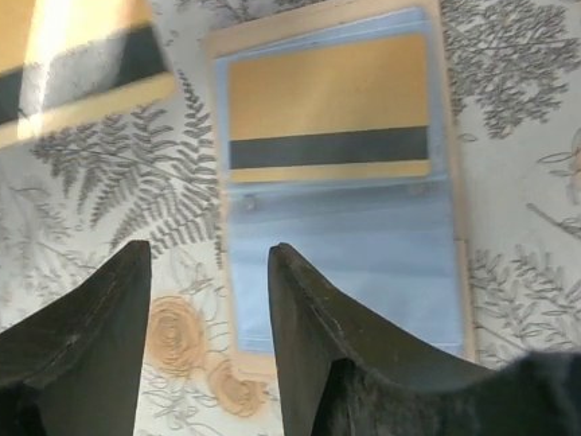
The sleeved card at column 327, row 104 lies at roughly 0.242 m from the camera.
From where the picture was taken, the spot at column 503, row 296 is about 0.226 m away.
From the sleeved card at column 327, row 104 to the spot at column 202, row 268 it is 0.097 m.
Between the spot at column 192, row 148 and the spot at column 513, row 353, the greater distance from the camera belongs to the spot at column 192, row 148.
